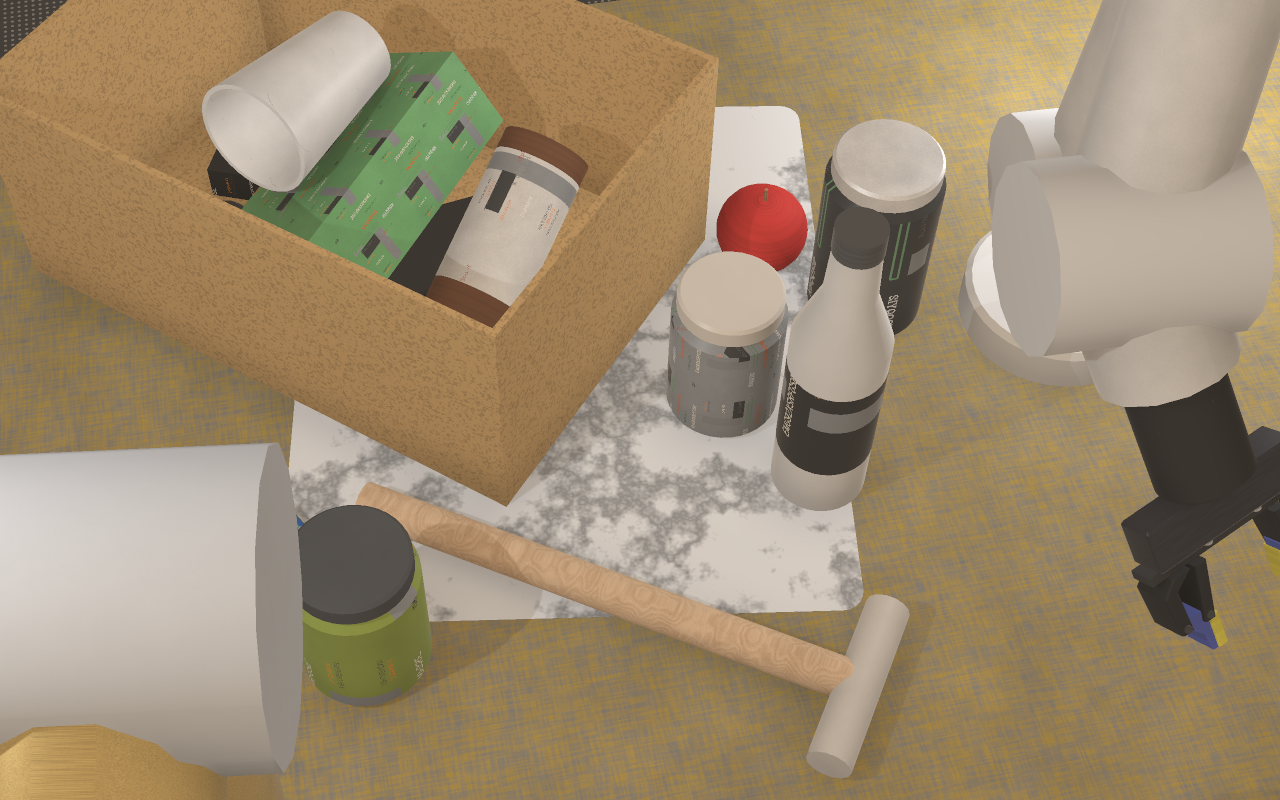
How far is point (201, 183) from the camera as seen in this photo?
127.3 cm

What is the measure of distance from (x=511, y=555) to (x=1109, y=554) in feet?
1.21

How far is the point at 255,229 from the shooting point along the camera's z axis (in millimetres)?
1033

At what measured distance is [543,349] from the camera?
1.06m

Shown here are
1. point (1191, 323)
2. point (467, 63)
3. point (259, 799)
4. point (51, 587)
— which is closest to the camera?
point (51, 587)

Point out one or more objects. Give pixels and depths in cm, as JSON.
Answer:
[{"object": "bottle", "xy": [836, 371], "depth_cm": 101.0}, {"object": "jar", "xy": [362, 606], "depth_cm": 95.1}]

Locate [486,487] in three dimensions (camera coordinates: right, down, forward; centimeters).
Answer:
(-9.6, 5.4, 111.4)

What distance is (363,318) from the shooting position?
1.04 metres

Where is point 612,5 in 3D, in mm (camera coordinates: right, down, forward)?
(-22, -309, 1400)

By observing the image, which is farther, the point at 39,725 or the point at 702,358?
the point at 702,358

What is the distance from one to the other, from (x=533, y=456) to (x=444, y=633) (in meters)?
0.13

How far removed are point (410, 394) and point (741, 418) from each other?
0.690ft

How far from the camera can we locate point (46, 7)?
240.8 cm

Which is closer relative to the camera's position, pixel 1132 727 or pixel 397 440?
pixel 1132 727

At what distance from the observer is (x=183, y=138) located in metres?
1.30

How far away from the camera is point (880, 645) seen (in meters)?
1.04

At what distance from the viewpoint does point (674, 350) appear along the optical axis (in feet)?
3.64

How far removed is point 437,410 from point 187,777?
0.56m
